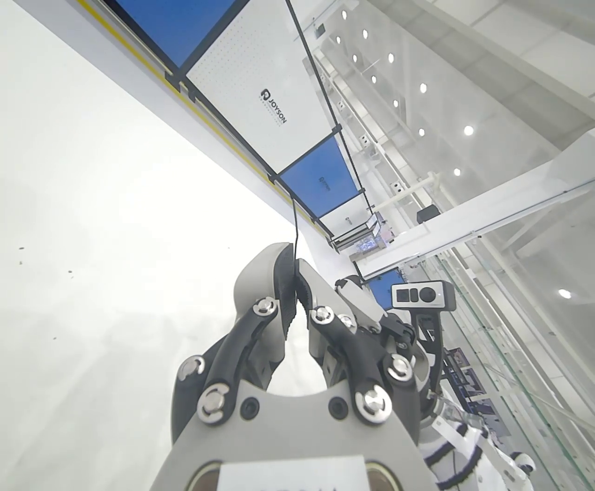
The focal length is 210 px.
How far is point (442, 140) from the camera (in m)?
3.808
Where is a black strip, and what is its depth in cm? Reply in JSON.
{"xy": [337, 128], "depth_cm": 232.1}
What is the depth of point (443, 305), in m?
0.232
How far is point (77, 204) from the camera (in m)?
0.185
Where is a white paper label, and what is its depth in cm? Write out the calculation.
Location: (327, 473)
Opposite edges: (220, 473), (366, 473)
Size in pixels = 366 - 220 = 146 px
Physical size ≈ 3.3 cm
Depth = focal length * physical size / size in pixels = 210 * 3.3 / 146 = 4.7 cm
